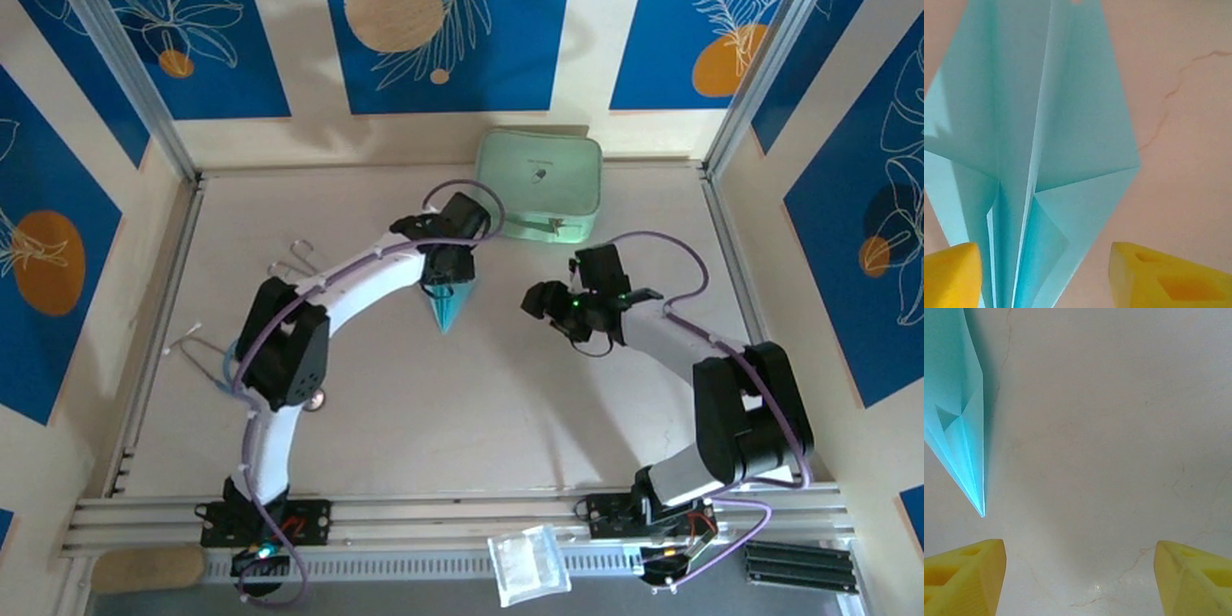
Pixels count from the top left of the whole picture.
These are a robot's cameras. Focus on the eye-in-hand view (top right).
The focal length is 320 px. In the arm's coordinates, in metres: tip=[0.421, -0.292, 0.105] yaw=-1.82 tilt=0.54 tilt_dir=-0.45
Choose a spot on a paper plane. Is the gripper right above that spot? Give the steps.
Paper plane: at (1027, 125)
Going straight down, the gripper lands at: (1029, 223)
Offset right in the picture ≈ -0.001 m
Offset up in the picture ≈ 0.048 m
Picture right, in the arm's axes = (cos(yaw), sin(yaw)) = (cos(-1.82), sin(-1.82)) = (-0.247, -0.969)
Picture up, in the arm's axes = (-sin(yaw), cos(yaw)) = (0.969, -0.247)
Move = offset right × picture right + offset up × picture up = -0.001 × (-0.247, -0.969) + 0.048 × (0.969, -0.247) = (0.047, -0.011) m
Target = tip + move = (0.421, -0.292) + (0.047, -0.011) = (0.468, -0.303) m
Distance to move = √(0.047² + (-0.011)²) = 0.048 m
Lined up (within 0.02 m)? 0.048 ≥ 0.02, so no
